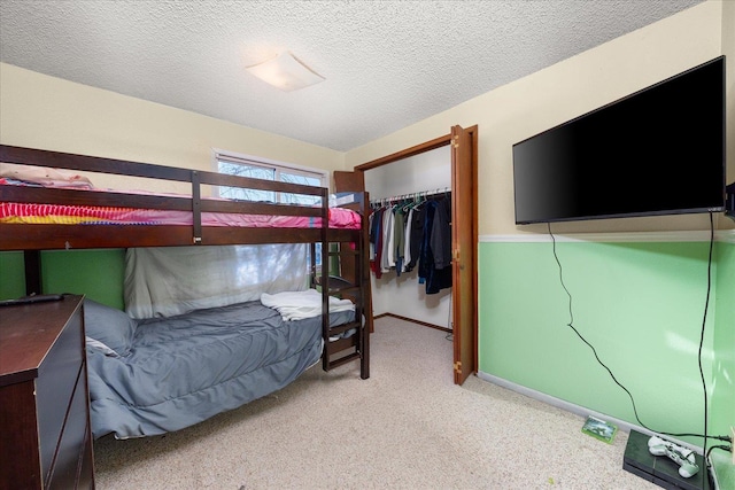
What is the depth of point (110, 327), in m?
1.387
